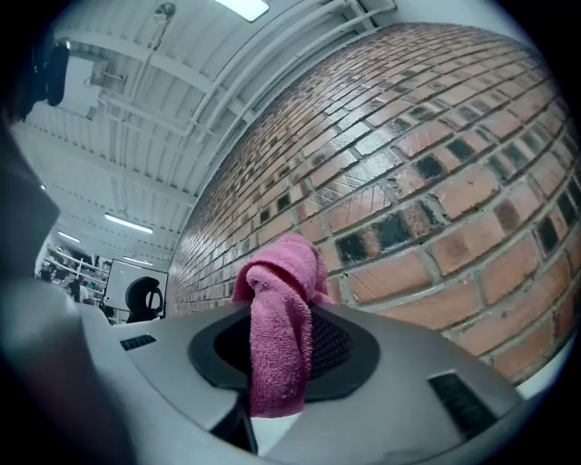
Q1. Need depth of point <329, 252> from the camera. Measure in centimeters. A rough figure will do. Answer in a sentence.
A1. It's roughly 23 centimetres from the lens.

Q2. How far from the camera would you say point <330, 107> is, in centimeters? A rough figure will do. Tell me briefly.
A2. Roughly 35 centimetres from the viewpoint.

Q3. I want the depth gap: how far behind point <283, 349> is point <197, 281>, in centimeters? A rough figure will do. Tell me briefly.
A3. 66 centimetres, approximately.

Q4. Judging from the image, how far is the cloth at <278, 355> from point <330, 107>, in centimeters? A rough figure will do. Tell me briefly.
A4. Approximately 59 centimetres.

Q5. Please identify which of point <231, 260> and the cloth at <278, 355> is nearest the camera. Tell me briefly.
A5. The cloth at <278, 355>.

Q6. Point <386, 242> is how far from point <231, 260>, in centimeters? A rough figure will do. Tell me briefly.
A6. Close to 47 centimetres.

